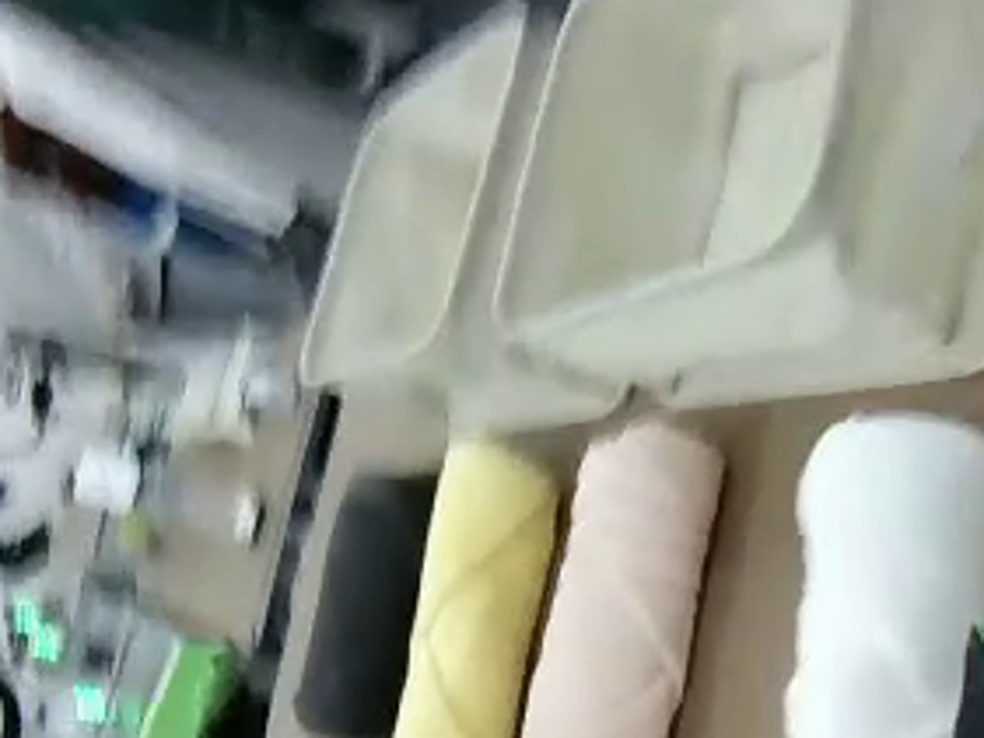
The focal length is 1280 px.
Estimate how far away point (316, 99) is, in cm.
222.2
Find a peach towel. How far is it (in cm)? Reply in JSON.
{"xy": [618, 627], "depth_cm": 61.6}
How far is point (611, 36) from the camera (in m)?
0.741
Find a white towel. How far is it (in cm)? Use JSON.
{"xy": [894, 662], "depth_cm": 43.4}
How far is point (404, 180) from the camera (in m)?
0.999
